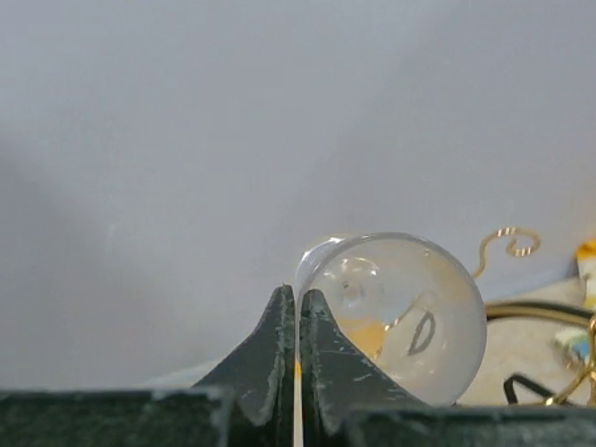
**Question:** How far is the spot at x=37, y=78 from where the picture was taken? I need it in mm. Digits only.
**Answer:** 507

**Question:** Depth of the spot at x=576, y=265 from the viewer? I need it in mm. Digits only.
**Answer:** 812

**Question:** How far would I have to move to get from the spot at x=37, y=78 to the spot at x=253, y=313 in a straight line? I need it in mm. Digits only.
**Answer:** 391

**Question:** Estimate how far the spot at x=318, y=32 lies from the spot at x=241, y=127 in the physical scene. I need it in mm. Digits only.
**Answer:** 132

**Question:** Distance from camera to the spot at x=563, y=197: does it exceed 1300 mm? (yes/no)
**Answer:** No.

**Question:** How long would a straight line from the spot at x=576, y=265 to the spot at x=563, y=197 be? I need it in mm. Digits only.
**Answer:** 130

